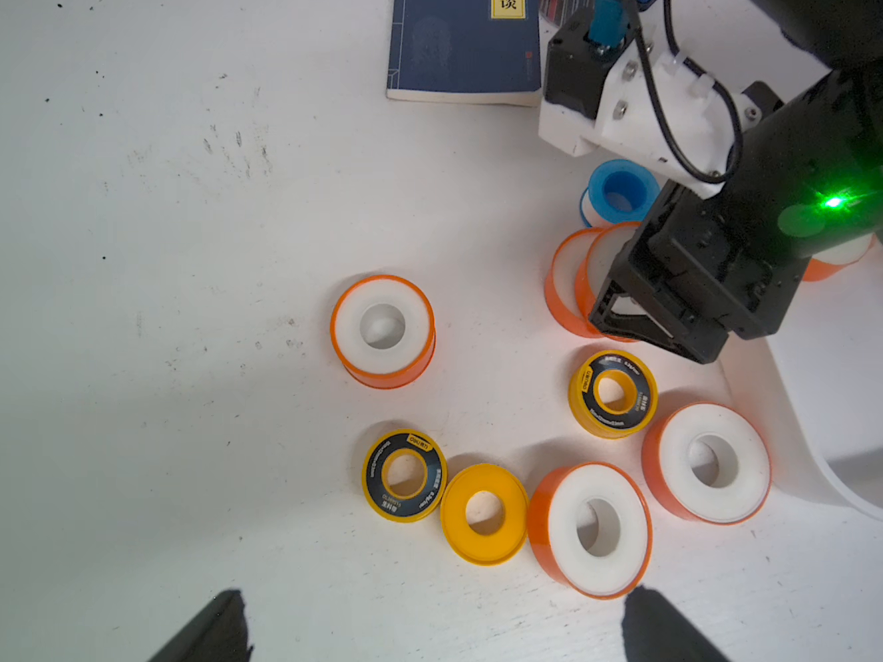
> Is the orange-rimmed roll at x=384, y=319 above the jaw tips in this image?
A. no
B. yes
B.
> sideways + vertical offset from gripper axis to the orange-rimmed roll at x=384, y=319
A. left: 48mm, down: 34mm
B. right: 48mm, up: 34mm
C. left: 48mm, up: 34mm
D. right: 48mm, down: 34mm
A.
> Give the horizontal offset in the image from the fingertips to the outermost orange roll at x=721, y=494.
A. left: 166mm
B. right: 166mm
B.
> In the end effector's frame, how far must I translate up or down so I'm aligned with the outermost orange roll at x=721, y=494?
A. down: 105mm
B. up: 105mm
A.
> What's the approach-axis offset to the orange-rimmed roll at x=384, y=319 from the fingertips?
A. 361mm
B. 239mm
B.
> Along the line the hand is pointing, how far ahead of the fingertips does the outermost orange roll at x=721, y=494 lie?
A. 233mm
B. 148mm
B.
